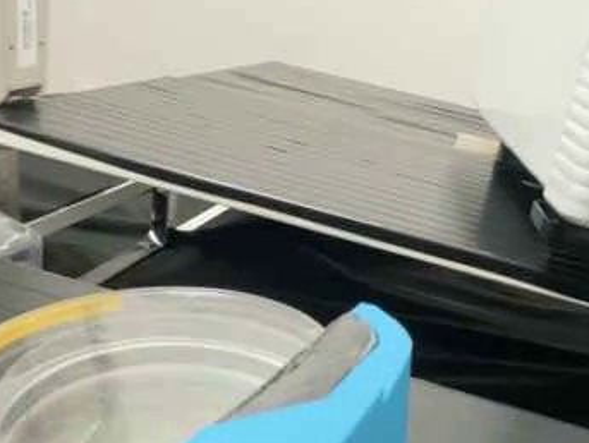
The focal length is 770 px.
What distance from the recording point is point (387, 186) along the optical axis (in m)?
0.51

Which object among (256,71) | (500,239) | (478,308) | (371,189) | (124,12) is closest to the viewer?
(500,239)

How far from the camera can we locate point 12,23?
0.50 meters

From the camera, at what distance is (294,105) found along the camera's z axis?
2.503 feet

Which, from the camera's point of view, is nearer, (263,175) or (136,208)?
(263,175)

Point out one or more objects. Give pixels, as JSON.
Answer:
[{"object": "round petri dish", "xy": [131, 378]}]

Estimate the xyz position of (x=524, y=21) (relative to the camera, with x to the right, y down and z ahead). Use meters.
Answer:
(0.158, -0.138, 0.528)

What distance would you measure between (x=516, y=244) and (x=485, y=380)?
0.27m

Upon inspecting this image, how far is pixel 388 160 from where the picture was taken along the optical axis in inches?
23.45

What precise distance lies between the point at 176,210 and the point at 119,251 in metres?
0.09

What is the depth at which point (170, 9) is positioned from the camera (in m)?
1.14

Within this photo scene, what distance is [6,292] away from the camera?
0.999 ft

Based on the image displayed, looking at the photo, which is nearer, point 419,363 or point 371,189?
point 371,189

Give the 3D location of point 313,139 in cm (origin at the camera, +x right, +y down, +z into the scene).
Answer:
(1.5, -6.4, 61.3)

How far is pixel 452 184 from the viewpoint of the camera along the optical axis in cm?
55.8

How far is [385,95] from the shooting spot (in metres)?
0.96

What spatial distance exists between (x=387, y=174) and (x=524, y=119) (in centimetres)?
12.3

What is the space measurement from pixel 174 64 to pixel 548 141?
0.86 metres
